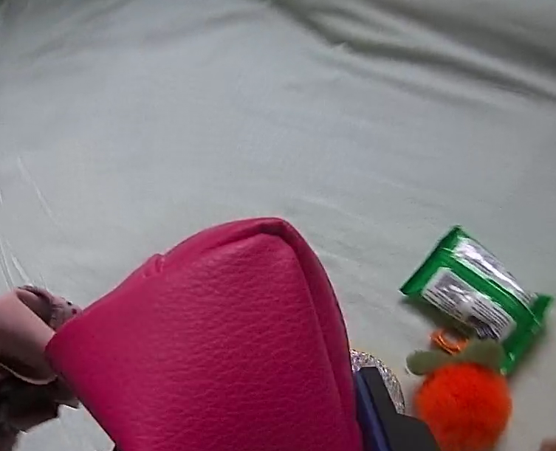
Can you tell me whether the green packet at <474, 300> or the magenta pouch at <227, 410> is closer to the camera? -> The magenta pouch.
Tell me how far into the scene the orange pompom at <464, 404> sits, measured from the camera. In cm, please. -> 26.3 centimeters.
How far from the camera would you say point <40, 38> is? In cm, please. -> 66.8 centimeters.
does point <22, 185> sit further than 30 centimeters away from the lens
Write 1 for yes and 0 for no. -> 1
